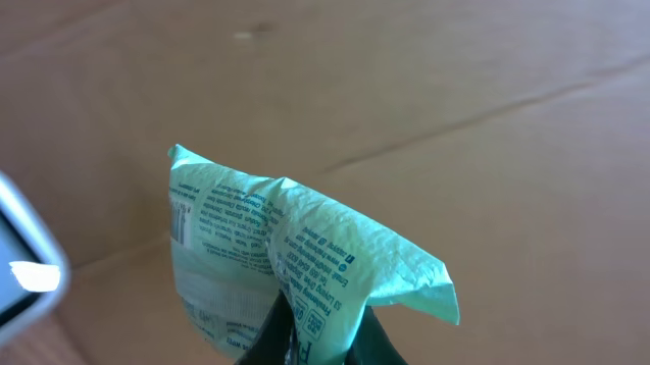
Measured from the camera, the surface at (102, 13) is 200 mm away.
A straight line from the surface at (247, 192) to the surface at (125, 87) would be 164 mm long.
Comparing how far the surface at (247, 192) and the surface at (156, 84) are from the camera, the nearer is the surface at (247, 192).
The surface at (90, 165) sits 224 mm from the camera.
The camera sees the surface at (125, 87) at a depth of 211 mm.
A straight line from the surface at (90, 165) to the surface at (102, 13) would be 99 mm long.
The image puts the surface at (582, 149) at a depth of 222 mm.
